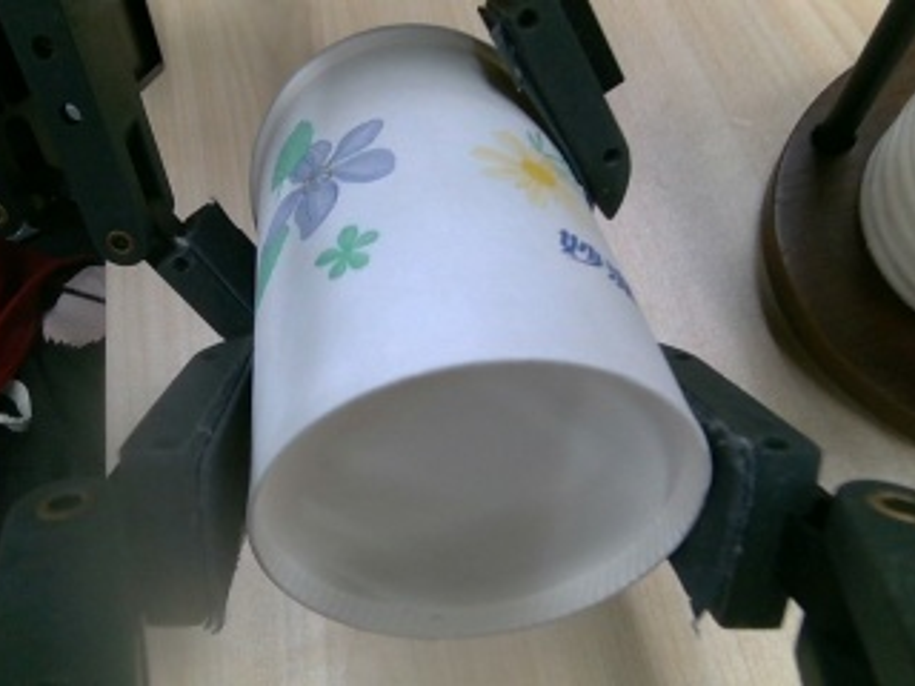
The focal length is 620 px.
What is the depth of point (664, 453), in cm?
6.3
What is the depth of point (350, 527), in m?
0.067
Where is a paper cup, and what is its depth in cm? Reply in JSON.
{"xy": [481, 467], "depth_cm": 6.2}
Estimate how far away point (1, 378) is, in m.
0.254
